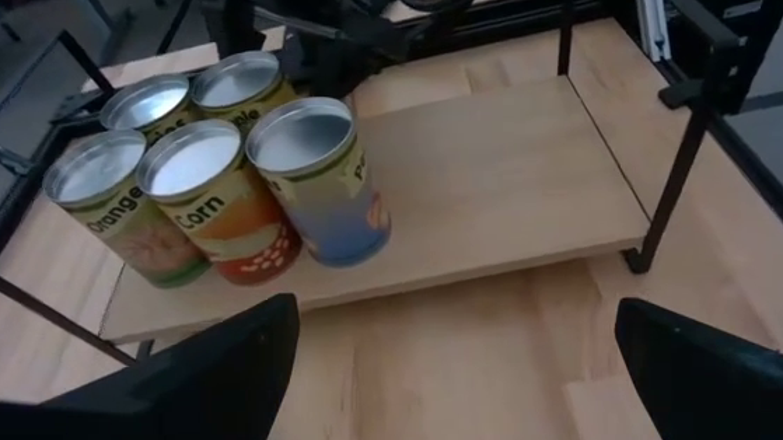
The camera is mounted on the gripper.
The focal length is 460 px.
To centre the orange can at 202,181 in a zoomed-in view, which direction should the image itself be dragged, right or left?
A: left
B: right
B
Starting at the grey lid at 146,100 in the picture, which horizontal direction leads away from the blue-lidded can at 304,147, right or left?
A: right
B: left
B
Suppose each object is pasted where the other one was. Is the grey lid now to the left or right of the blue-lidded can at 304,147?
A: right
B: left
A
